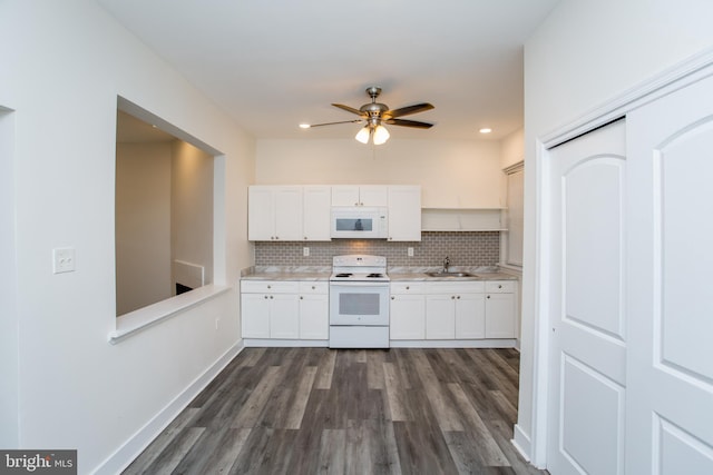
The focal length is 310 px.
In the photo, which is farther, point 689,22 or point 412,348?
point 412,348

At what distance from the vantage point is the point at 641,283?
123cm

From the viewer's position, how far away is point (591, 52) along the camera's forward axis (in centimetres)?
148

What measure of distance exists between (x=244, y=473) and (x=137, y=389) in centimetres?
89

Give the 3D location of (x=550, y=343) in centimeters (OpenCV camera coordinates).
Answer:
(117, 64, 186)

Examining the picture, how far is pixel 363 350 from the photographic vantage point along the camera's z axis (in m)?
3.75

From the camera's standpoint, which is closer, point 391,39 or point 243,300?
point 391,39

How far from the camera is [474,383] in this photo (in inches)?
116

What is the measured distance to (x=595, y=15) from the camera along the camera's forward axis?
1458 mm

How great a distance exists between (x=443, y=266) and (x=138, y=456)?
3.64 m

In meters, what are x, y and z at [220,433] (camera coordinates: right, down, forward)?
(-0.97, 1.39, 2.19)

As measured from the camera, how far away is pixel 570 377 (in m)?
1.69

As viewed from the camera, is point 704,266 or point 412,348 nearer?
point 704,266

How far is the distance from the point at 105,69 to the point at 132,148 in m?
3.13

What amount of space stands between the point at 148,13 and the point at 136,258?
363 cm

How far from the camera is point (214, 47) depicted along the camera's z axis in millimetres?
2162

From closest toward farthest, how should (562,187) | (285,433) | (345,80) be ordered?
(562,187) → (285,433) → (345,80)

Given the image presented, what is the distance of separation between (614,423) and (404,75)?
256 centimetres

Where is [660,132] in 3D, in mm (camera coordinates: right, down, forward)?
(1132, -391, 1151)

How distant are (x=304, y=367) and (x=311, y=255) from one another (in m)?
1.56

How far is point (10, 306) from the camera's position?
4.30 ft

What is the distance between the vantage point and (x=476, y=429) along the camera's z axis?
2238 mm

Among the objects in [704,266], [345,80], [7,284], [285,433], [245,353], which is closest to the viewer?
[704,266]
